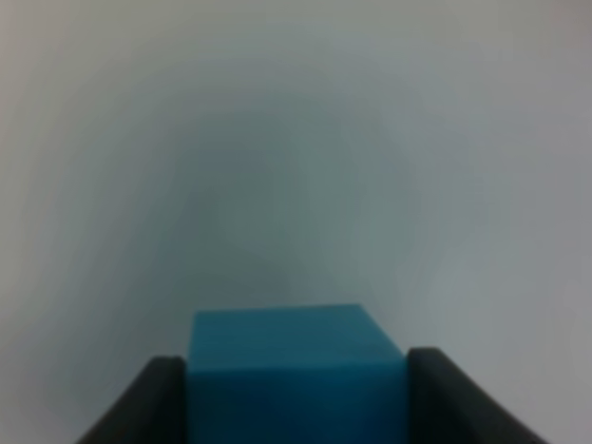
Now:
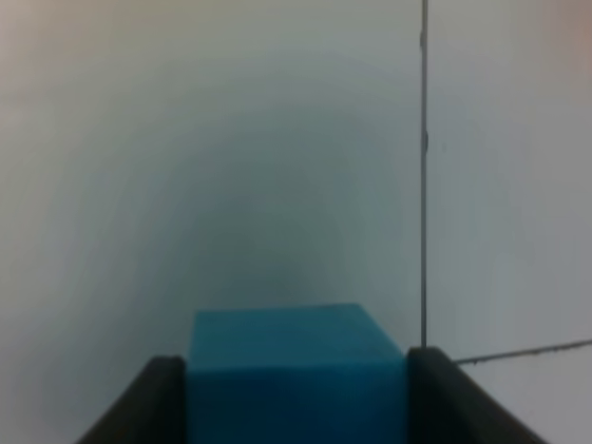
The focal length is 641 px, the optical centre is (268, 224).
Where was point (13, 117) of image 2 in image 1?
out of view
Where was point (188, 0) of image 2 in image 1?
out of view
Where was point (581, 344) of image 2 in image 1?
out of view
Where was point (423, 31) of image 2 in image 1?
out of view
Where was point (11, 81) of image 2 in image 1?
out of view
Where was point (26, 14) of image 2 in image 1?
out of view
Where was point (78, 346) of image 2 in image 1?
out of view
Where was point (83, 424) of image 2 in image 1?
on the gripper
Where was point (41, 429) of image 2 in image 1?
on the gripper
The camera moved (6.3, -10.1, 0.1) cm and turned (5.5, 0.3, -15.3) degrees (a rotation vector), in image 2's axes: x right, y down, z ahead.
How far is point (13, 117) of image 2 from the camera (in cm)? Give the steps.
Match in image 1: out of view, so can't triangulate
Depth by eye ~ 20.6 cm
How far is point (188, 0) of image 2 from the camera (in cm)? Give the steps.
Match in image 1: out of view, so can't triangulate
Depth by eye ~ 21.5 cm
